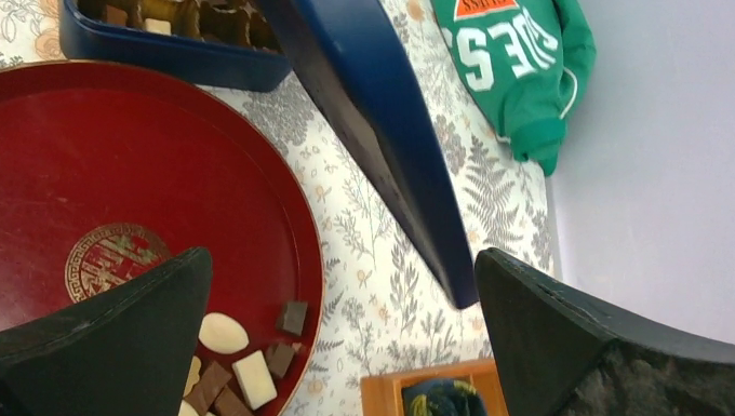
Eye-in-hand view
**the depth at the surface at column 486, row 353?**
51.1cm

**What depth would a depth sensor at the camera report for the surface at column 410, row 357?**
45.1cm

**What's the depth to the surface at column 48, row 312?**
28.8cm

**Which one is more distant from the lens: the surface at column 339, row 412 or the surface at column 12, row 349?**
The surface at column 339, row 412

**what depth is the surface at column 725, row 195 at**
51.3cm

